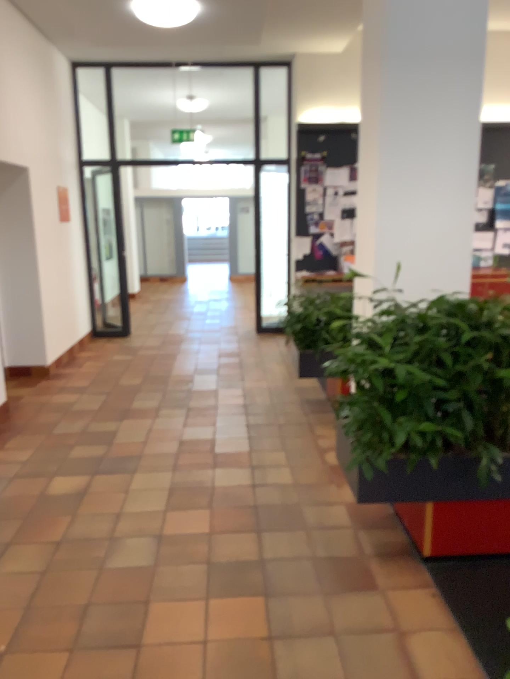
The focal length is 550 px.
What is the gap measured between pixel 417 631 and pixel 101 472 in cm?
215

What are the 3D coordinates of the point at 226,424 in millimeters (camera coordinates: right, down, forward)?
(-218, 716, 4293)

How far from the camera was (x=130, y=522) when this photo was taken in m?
2.97

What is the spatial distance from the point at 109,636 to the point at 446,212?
2788 mm

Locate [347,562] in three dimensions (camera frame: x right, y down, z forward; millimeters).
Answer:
(442, 1083, 2605)

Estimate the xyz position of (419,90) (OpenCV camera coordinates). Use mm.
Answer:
(938, -1370, 3137)

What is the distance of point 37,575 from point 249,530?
40.6 inches

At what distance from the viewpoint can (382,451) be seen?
2447 millimetres

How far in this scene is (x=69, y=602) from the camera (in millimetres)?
2369

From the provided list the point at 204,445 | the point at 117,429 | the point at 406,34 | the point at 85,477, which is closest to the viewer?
the point at 406,34

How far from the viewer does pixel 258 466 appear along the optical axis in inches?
142

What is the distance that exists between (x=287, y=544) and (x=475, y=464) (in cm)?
99

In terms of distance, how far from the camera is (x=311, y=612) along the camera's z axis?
2281mm

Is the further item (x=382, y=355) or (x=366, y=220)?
(x=366, y=220)

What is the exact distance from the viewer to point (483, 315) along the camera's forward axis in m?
2.47

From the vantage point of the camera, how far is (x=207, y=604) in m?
2.34

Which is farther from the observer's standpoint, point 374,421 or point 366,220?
point 366,220

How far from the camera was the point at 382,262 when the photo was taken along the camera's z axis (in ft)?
10.9

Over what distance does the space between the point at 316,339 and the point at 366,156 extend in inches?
65.1

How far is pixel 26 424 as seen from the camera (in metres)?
4.34

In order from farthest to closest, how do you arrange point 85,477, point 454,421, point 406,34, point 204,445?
point 204,445 > point 85,477 > point 406,34 > point 454,421

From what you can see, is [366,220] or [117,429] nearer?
[366,220]

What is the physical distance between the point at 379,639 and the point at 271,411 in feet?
8.14
